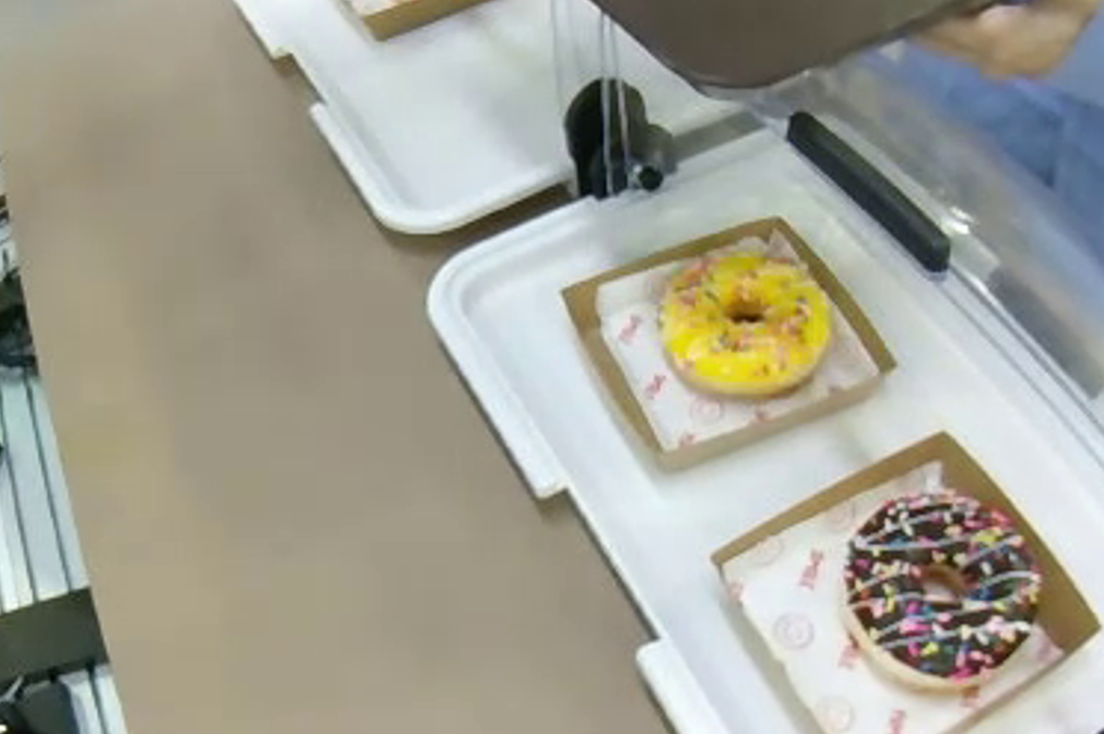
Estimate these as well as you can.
What's the as-the-crow-flies distance from the yellow donut at (744, 315) to the sprinkled donut at (939, 566)?
Answer: 18.5cm
Ignore everything else; how wide is the yellow donut at (744, 315)?
Answer: 9.2cm
Report the depth value at the yellow donut at (744, 315).
Answer: 55.7cm
